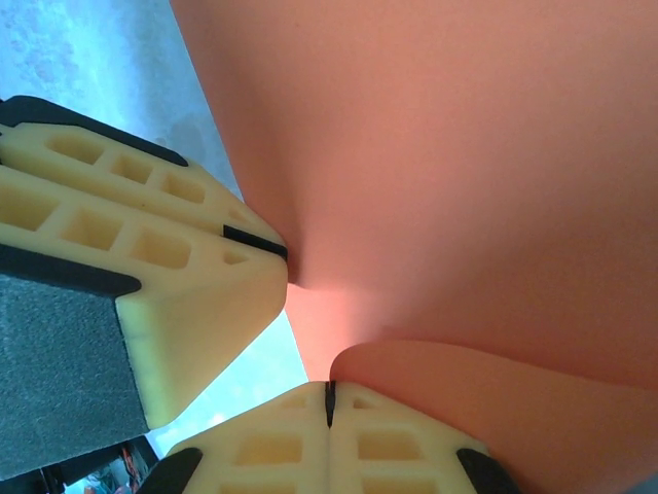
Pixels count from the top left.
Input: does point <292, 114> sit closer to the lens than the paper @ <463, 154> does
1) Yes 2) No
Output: 2
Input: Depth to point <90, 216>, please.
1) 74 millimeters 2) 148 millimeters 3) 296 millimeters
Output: 1
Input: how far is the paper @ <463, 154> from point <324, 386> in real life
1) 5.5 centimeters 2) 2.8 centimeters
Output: 1
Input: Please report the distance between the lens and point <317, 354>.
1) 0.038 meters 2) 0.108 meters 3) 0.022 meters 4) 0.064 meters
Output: 2
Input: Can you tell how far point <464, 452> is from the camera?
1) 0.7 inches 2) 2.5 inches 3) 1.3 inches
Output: 2
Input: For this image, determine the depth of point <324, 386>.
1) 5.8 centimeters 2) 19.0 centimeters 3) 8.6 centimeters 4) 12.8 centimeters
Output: 3
